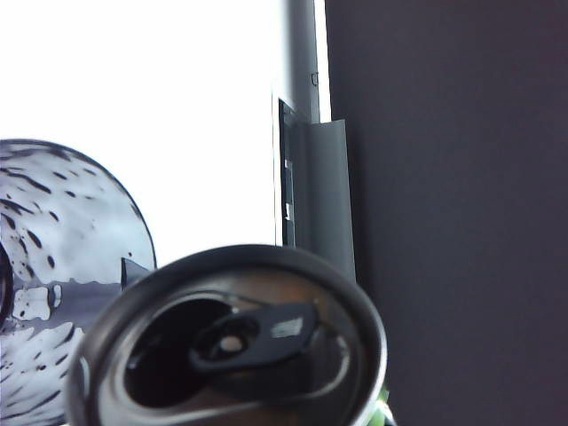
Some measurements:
What distance is the spot at (x=540, y=199) from the camera at? Roughly is fine.
44 cm.
What distance is the spot at (x=319, y=385) from the camera at? Roughly is fine.
6 cm.
What distance is the spot at (x=56, y=58) from the camera at? Roughly is fine.
22 cm.
What distance is the spot at (x=53, y=60) from the camera at? Roughly is fine.
22 cm.
What distance is the spot at (x=335, y=88) from the camera at? Roughly is fine.
59 cm.
What distance is the spot at (x=416, y=199) from the camera at? Roughly is fine.
50 cm.
What's the z-distance of the spot at (x=514, y=106) from the camera? Roughly is fine.
47 cm.
